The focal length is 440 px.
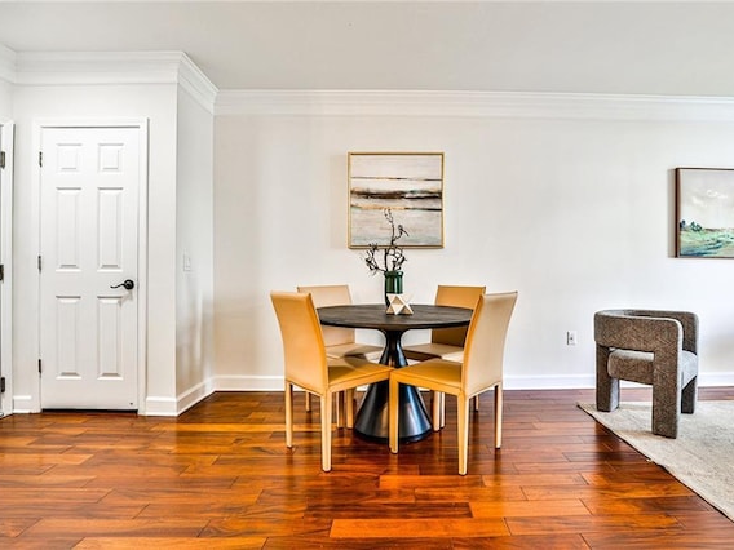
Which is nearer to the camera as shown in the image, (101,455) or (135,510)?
(135,510)

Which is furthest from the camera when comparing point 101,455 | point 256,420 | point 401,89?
point 401,89

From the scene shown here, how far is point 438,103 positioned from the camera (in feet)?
11.9

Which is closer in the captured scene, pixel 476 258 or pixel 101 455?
pixel 101 455

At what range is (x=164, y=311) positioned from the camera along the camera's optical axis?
9.99ft

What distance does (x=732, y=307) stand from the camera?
3.70 meters

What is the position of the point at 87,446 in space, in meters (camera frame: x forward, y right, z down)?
(2.51, -1.58, 0.97)

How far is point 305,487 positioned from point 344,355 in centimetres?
91

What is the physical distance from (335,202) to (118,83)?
1.73 meters

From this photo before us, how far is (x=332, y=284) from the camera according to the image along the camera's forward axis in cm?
368

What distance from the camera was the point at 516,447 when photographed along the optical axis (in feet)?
8.05

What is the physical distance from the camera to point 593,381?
3.66 metres

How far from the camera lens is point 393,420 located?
237 cm

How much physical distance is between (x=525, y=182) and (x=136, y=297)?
124 inches

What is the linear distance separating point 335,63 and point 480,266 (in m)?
1.94

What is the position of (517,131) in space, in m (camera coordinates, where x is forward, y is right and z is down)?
(3.66, 1.27, -1.22)

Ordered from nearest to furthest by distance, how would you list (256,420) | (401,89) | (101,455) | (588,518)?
(588,518)
(101,455)
(256,420)
(401,89)

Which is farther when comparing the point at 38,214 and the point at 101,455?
the point at 38,214

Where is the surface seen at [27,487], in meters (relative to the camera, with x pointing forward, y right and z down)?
(2.04, -1.56, 0.98)

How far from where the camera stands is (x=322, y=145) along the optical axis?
12.0ft

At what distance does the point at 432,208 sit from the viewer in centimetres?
364

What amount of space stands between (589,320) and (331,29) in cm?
302

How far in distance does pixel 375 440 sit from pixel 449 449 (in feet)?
1.39
